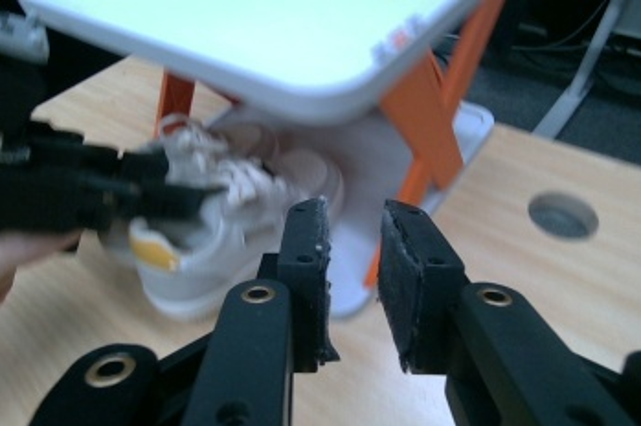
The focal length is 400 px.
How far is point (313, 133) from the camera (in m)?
0.383
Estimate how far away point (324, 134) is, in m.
0.378
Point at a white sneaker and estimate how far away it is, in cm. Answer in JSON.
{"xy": [199, 254], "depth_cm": 22.9}
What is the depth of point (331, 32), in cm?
16.3
